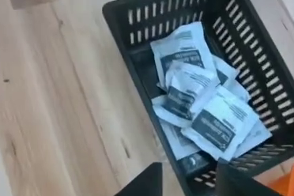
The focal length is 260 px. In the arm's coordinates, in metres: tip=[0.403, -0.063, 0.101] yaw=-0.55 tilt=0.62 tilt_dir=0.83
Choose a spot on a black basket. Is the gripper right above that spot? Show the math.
Black basket: at (272, 92)
Where the gripper would land: (159, 183)
Gap right in the picture: about 0.087 m
Gap up in the picture: about 0.071 m
Picture right, in the arm's axes = (cos(yaw), sin(yaw)) = (cos(-0.55), sin(-0.55)) = (0.853, -0.523)
Picture up, in the arm's axes = (-sin(yaw), cos(yaw)) = (0.523, 0.853)
Move = gap right * picture right + gap up * picture up = 0.087 * (0.853, -0.523) + 0.071 * (0.523, 0.853) = (0.111, 0.015) m
Target = tip + move = (0.403, -0.063) + (0.111, 0.015) = (0.514, -0.048) m
Length of the move = sqrt(0.111^2 + 0.015^2) = 0.112 m
Lined up (within 0.02 m)? 0.112 >= 0.02, so no
